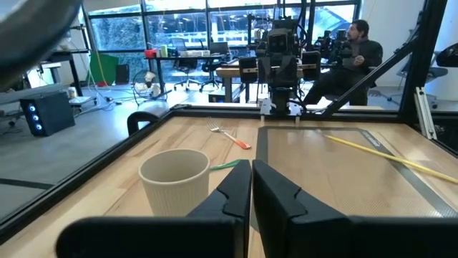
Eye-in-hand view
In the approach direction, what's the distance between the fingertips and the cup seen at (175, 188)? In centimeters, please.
11.5 cm
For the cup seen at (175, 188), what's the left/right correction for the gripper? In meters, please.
Left: 0.069 m
